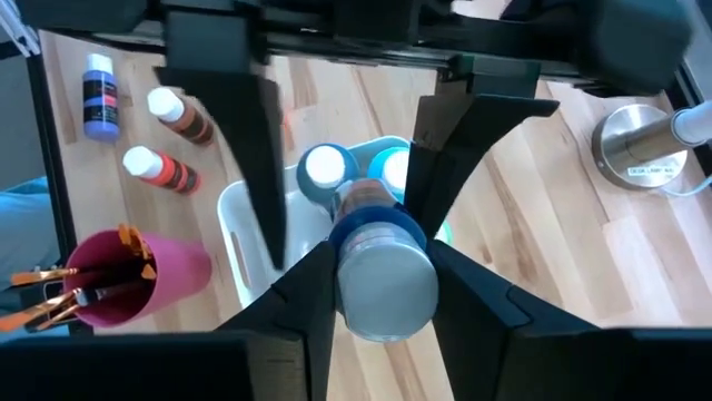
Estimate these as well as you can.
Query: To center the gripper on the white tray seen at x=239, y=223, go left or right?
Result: Left.
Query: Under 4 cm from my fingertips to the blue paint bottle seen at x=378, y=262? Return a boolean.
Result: True
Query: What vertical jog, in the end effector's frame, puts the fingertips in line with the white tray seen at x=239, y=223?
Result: 10.2 cm down.
